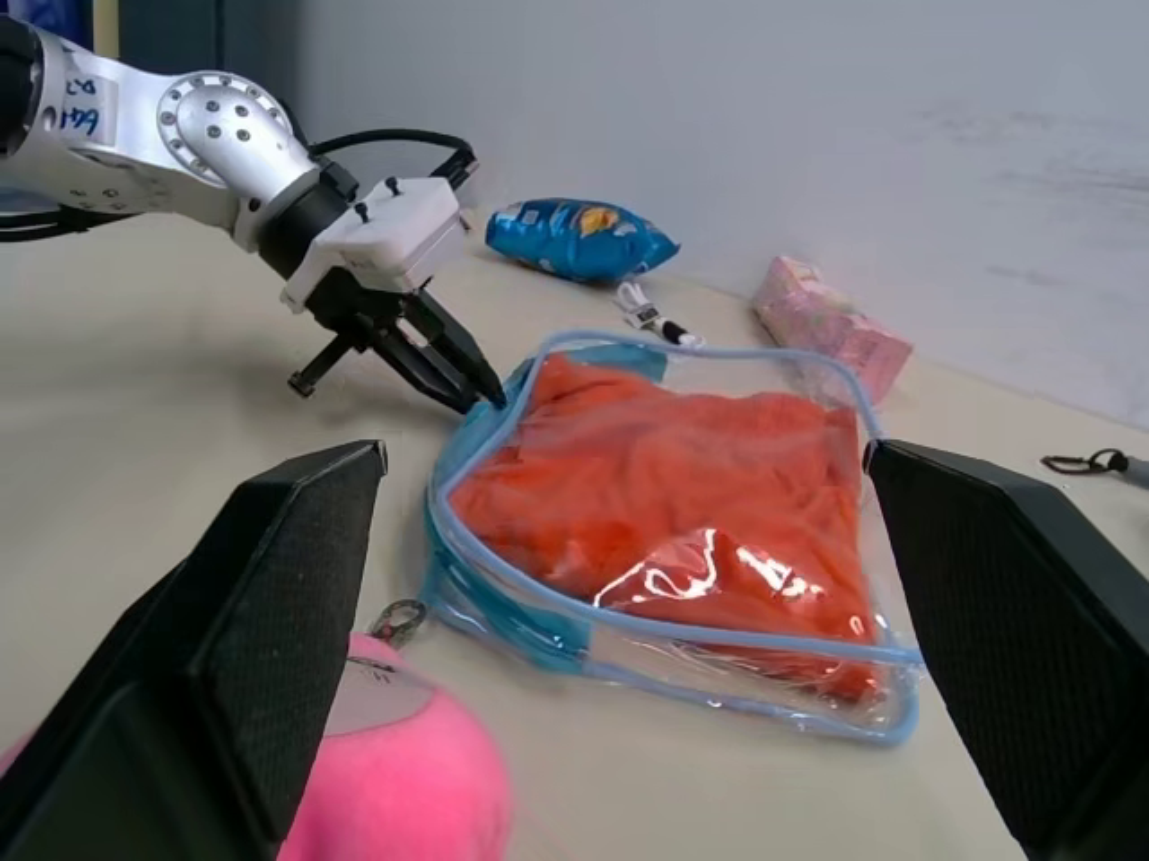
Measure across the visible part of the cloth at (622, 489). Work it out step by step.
Real size ≈ 17.1 cm
Endpoints: (482, 466), (857, 529)
Size in pixels = √((857 - 482)² + (529 - 466)²) = 380 px
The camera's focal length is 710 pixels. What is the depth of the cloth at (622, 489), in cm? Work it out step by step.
Distance = focal length · real size / size in pixels = 710 · 17.1 / 380 = 32.0 cm
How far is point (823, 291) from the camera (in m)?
0.677
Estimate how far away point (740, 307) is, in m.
0.824
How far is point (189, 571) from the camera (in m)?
0.063
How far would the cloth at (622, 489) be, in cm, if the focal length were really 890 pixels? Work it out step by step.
Distance = focal length · real size / size in pixels = 890 · 17.1 / 380 = 40.1 cm
